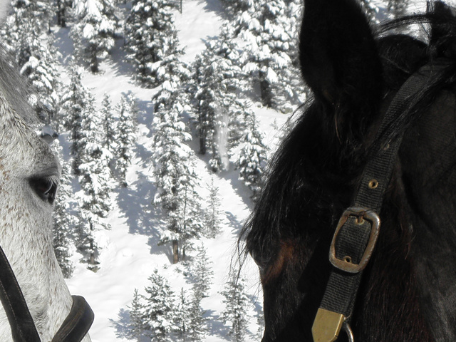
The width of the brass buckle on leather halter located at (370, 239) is 3.7 cm.
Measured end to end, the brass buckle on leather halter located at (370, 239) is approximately 6.1 cm.
